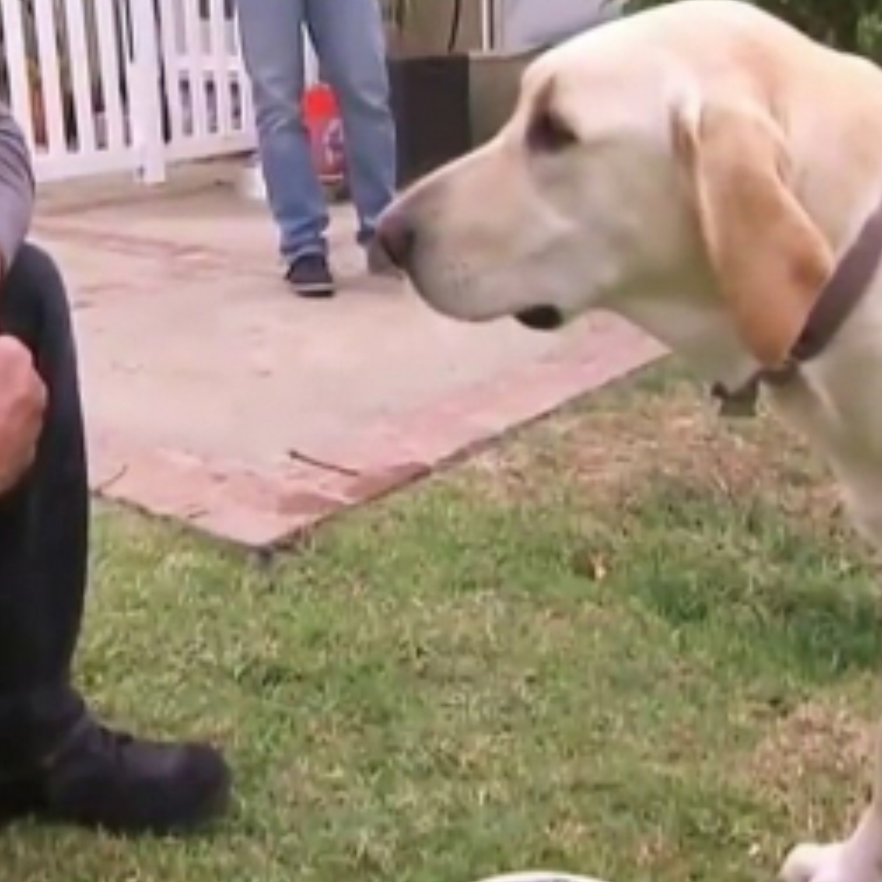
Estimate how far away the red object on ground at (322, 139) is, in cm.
629.3
